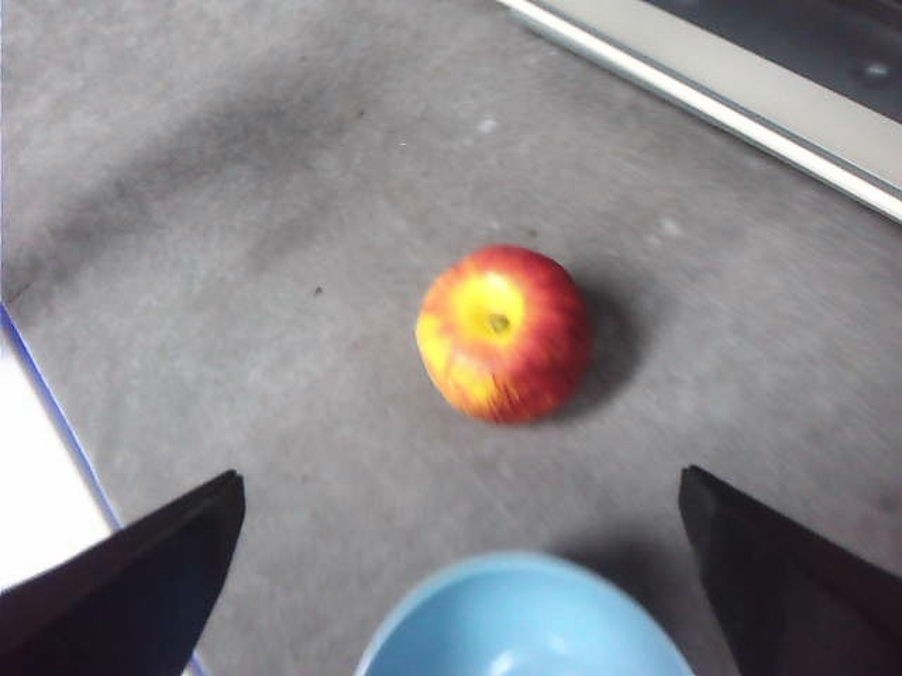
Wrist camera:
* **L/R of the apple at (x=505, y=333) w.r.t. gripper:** right
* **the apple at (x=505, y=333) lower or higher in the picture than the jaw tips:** higher
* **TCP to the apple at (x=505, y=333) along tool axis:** 13 centimeters
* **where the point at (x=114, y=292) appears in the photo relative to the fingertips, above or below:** above
